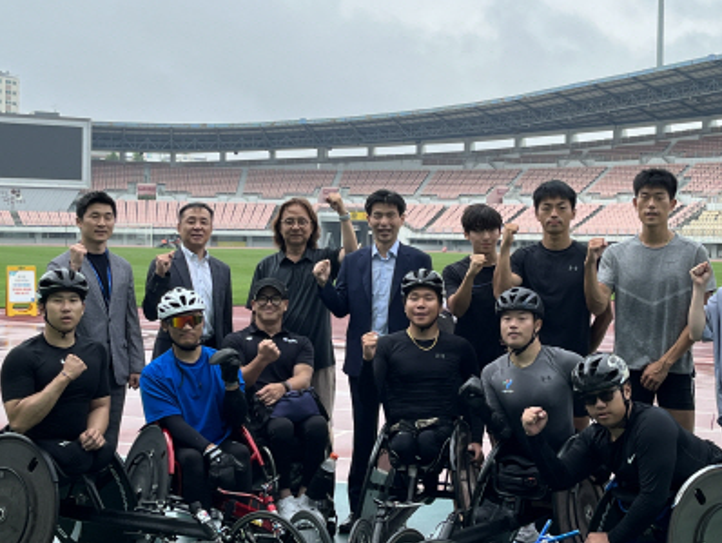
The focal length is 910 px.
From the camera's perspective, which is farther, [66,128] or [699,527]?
[66,128]

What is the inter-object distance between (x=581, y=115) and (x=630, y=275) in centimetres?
6582

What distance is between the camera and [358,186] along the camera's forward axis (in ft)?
261

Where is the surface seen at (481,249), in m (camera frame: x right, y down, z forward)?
(0.71, -0.13, 5.34)

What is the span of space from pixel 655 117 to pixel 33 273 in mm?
57383

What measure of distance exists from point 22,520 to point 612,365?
9.22ft

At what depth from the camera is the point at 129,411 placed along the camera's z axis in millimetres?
10007

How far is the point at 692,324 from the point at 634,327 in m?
0.33

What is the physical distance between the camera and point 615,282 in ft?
16.8

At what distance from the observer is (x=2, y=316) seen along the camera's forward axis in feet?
64.4

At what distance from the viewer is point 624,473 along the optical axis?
13.0ft

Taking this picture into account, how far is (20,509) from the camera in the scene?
4327 mm

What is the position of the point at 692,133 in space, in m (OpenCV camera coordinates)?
(25.03, -10.43, 68.42)

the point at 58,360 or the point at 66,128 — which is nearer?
the point at 58,360

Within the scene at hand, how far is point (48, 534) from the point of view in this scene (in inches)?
169

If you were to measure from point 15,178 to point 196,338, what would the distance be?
7467cm

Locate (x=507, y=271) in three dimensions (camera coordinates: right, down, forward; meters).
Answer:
(0.82, 0.00, 5.08)

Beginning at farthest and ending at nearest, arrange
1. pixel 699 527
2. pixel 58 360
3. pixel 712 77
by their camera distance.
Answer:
pixel 712 77, pixel 58 360, pixel 699 527

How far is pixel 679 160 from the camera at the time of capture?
220 ft

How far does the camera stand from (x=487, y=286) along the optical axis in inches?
210

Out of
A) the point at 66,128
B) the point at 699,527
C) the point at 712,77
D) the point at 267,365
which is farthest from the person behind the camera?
the point at 66,128

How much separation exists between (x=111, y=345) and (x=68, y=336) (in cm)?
116

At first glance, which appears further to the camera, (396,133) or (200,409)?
(396,133)
